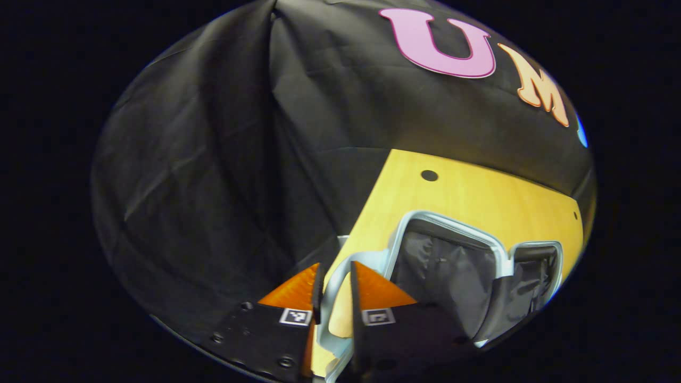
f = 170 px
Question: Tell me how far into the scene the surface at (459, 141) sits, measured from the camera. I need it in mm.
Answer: 414mm

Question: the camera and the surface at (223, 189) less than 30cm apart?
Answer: nope

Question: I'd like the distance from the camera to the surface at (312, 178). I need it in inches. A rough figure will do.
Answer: 28in

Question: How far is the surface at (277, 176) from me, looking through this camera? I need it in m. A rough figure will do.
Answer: 0.62m

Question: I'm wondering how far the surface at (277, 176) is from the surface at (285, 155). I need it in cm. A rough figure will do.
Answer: 9cm

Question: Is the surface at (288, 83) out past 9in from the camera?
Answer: yep

